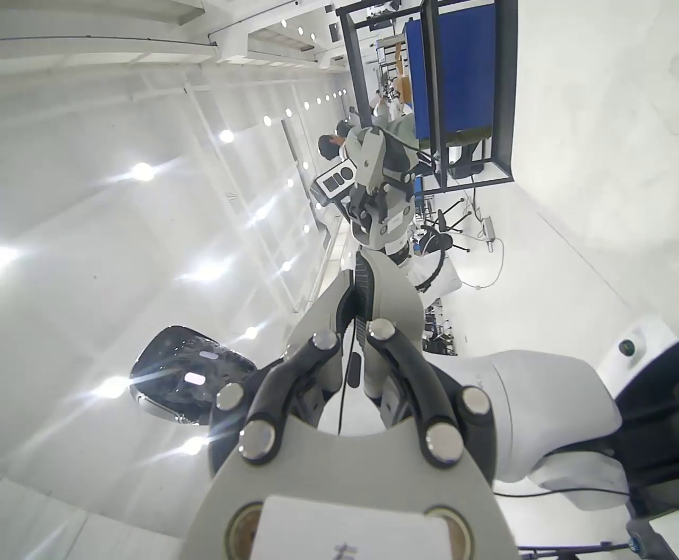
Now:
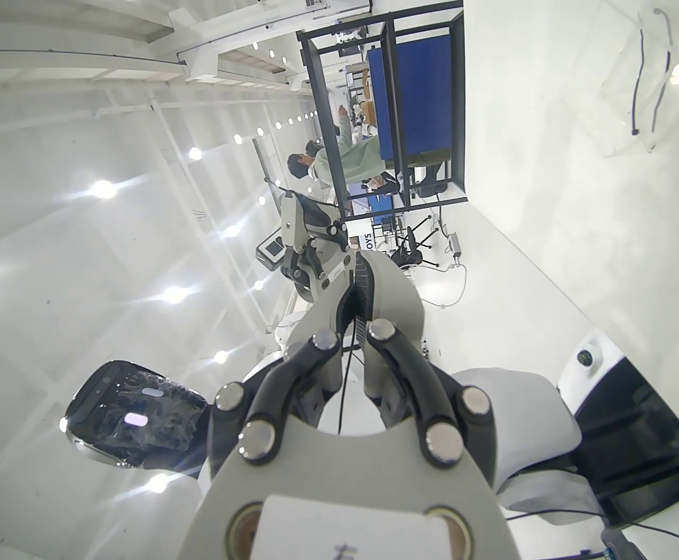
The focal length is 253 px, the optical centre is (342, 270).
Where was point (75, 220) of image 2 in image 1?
[118, 201]
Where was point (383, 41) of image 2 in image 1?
[423, 12]
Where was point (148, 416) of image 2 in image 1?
[206, 375]
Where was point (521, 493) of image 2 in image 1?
[556, 472]
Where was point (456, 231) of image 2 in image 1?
[491, 215]
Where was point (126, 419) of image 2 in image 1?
[186, 378]
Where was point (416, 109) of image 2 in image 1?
[456, 84]
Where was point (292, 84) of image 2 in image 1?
[321, 61]
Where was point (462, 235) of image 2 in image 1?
[497, 219]
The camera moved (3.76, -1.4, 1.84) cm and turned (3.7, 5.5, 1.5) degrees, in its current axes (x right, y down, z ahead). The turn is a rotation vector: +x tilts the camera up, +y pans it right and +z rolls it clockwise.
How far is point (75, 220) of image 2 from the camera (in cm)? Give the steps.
In image 1: (118, 201)
Lens distortion: too large to triangulate
Depth ≈ 206.0 cm
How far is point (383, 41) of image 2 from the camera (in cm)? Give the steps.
In image 1: (423, 12)
Lens distortion: too large to triangulate
Depth ≈ 119.0 cm
